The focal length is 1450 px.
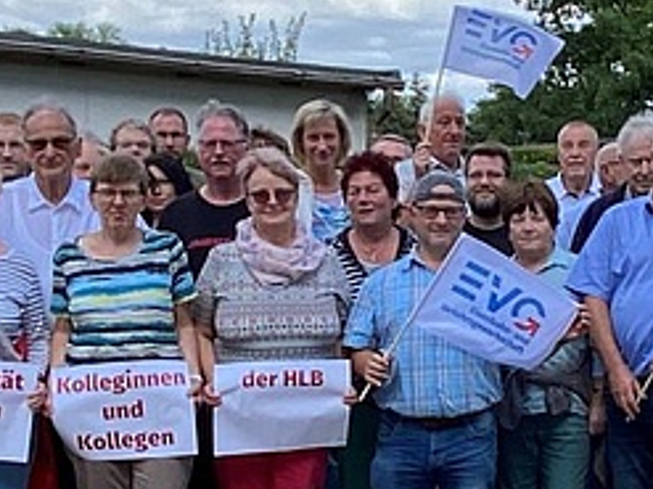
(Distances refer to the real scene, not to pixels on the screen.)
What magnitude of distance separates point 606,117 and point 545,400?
158ft

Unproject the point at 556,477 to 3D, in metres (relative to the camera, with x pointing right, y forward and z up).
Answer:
(0.99, 6.15, -1.00)

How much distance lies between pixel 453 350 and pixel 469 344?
81 millimetres

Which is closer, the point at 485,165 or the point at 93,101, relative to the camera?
the point at 485,165

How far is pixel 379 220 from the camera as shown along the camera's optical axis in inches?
239

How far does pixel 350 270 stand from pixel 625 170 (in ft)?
6.49

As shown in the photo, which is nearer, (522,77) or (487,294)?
(487,294)

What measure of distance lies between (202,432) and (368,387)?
77 cm

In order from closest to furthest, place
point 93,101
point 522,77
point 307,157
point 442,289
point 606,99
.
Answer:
point 442,289 → point 307,157 → point 522,77 → point 93,101 → point 606,99

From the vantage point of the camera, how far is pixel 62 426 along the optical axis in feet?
18.3

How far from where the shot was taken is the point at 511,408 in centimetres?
612

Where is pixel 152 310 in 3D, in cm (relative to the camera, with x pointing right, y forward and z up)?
(-66, 564, -25)

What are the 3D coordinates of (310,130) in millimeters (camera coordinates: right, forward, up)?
(-70, 6791, 530)

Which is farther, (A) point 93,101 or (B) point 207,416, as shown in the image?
(A) point 93,101

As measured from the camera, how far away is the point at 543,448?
6.18 m

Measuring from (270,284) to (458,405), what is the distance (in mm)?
889

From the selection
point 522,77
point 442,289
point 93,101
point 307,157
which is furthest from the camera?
point 93,101

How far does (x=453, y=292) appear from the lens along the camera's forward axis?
5602mm

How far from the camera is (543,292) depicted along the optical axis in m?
5.69

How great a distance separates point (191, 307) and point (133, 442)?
1.91 ft

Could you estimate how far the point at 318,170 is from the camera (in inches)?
271

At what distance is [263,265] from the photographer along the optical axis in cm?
579

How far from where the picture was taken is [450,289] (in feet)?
18.4
